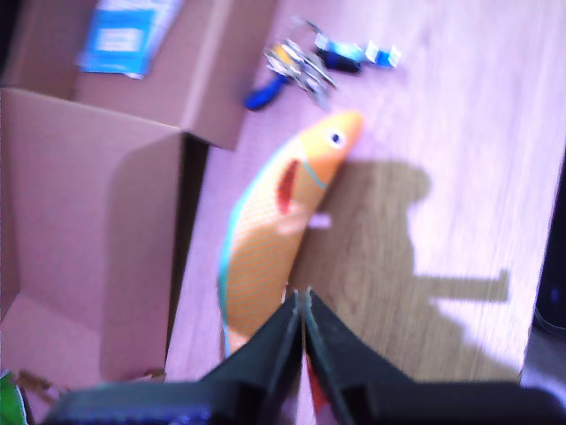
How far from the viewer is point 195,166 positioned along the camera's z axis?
0.350 metres

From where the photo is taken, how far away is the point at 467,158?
0.270 m

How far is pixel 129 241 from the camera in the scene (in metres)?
0.260

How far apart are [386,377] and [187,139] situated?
31.3 centimetres

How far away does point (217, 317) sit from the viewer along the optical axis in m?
0.331

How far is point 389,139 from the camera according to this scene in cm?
29.0

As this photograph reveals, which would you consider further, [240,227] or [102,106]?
[102,106]

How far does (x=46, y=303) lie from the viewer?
0.400 m

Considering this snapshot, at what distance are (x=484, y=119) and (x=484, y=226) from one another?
0.235 ft

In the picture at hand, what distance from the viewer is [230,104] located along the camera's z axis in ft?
1.005

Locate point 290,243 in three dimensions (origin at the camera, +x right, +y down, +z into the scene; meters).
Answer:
(-0.002, 0.015, 0.273)

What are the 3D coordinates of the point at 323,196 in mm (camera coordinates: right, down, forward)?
(23, -19, 305)

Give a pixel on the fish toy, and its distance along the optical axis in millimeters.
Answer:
[283, 221], 266 millimeters

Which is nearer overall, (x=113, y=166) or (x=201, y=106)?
(x=201, y=106)

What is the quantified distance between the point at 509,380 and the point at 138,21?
0.422 metres

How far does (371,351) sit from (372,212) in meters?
0.206

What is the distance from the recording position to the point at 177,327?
0.344 meters

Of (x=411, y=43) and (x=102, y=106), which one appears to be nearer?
(x=411, y=43)
